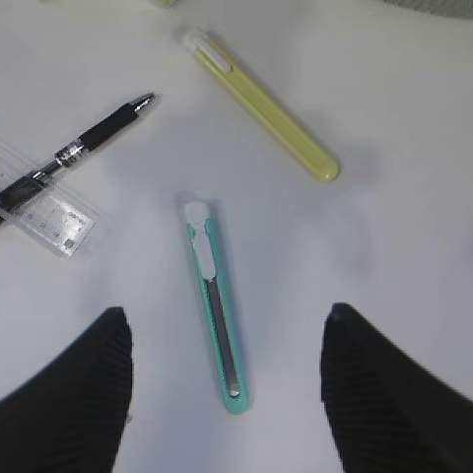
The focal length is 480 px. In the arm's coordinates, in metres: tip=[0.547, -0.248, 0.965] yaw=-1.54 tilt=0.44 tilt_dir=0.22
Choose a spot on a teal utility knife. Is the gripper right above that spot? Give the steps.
Teal utility knife: pixel (200, 226)
Where the gripper would land: (242, 259)
Error right in the image ≈ -0.024 m
Error up in the image ≈ 0.021 m
Image right, in the arm's axes = (cos(yaw), sin(yaw)) = (cos(-1.54), sin(-1.54)) = (0.031, -1.000)
Image up, in the arm's axes = (-sin(yaw), cos(yaw)) = (1.000, 0.031)
Move = error right × image right + error up × image up = -0.024 × (0.031, -1.000) + 0.021 × (1.000, 0.031) = (0.020, 0.025) m
Target = tip + move = (0.547, -0.248) + (0.020, 0.025) = (0.567, -0.223) m
Distance to move = √(0.020² + 0.025²) = 0.032 m
Lined up (within 0.02 m)? 0.032 ≥ 0.02, so no
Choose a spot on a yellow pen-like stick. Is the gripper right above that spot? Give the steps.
Yellow pen-like stick: pixel (320, 163)
Where the gripper would land: (242, 259)
Error right in the image ≈ 0.049 m
Error up in the image ≈ 0.060 m
Image right, in the arm's axes = (cos(yaw), sin(yaw)) = (cos(-1.54), sin(-1.54)) = (0.031, -1.000)
Image up, in the arm's axes = (-sin(yaw), cos(yaw)) = (1.000, 0.031)
Move = error right × image right + error up × image up = 0.049 × (0.031, -1.000) + 0.060 × (1.000, 0.031) = (0.062, -0.047) m
Target = tip + move = (0.547, -0.248) + (0.062, -0.047) = (0.609, -0.295) m
Distance to move = √(0.062² + (-0.047)²) = 0.078 m
Lined up (within 0.02 m)? 0.078 ≥ 0.02, so no
